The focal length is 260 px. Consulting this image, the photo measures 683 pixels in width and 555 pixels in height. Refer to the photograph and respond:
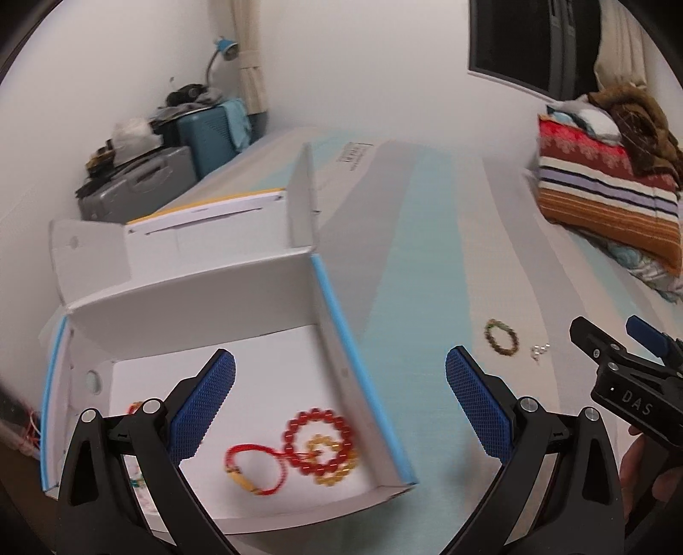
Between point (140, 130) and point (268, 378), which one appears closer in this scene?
point (268, 378)

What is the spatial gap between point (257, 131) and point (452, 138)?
0.991m

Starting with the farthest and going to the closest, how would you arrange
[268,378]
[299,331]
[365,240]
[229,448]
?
[365,240] → [299,331] → [268,378] → [229,448]

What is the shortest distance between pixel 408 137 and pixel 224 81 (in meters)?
0.969

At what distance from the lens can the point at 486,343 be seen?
1.044ft

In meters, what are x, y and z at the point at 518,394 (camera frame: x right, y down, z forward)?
(0.230, 0.147, 0.256)

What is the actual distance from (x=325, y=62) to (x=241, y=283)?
1.185 metres

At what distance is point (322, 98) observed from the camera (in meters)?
1.024

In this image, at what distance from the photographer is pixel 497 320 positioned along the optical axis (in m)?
0.351

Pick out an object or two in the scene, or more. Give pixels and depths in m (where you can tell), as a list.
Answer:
- gold bar (244, 482): 0.192 m
- smaller amber bead bracelet (337, 474)

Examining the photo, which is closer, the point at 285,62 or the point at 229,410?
the point at 229,410

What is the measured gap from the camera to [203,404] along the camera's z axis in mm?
78

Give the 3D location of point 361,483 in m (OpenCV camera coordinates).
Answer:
(0.022, 0.200, 0.201)

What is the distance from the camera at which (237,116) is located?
0.957m

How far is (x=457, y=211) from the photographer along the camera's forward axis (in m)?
0.642

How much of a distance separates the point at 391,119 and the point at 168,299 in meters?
1.157

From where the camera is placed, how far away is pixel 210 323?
287 mm

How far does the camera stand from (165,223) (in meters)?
0.408
